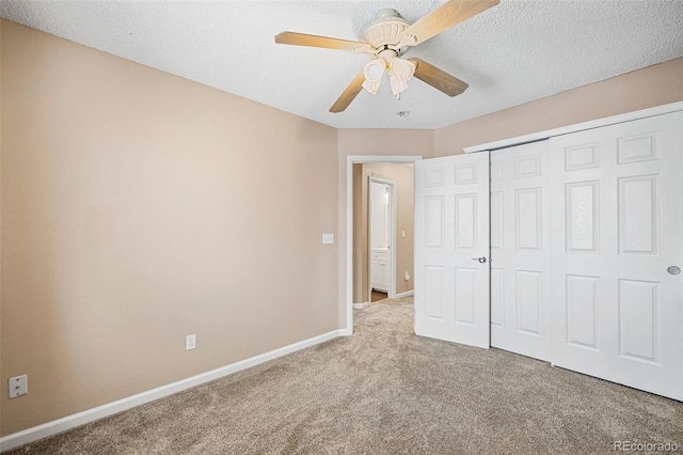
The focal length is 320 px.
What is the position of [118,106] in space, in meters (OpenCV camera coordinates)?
(-1.52, -0.83, 2.20)

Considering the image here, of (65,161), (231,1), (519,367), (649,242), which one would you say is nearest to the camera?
(231,1)

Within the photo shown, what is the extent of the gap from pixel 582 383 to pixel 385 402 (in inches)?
62.0

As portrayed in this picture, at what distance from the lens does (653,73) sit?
2398 mm

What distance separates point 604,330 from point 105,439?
355 centimetres

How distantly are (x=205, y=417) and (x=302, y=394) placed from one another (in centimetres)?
66

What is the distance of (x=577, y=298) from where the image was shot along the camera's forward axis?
270 cm

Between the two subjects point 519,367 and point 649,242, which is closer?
point 649,242

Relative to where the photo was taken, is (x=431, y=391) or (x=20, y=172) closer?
(x=20, y=172)

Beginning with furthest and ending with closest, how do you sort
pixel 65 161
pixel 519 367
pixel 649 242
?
pixel 519 367, pixel 649 242, pixel 65 161

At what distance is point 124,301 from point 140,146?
1086 mm

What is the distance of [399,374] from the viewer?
2.70 metres

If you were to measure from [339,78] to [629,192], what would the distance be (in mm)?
2372

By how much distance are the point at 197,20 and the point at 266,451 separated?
2.44 m

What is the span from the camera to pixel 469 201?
3391mm

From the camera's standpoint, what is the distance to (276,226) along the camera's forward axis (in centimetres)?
313

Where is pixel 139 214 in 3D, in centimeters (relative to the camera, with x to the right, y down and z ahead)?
(-143, -9, 229)

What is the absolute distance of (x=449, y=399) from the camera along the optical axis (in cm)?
228

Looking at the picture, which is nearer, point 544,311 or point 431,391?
point 431,391

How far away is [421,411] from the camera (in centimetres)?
213

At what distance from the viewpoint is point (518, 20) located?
1862 millimetres

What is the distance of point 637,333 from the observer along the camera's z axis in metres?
2.40

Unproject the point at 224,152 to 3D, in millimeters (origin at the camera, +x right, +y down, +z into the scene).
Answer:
(-995, -641, 2748)
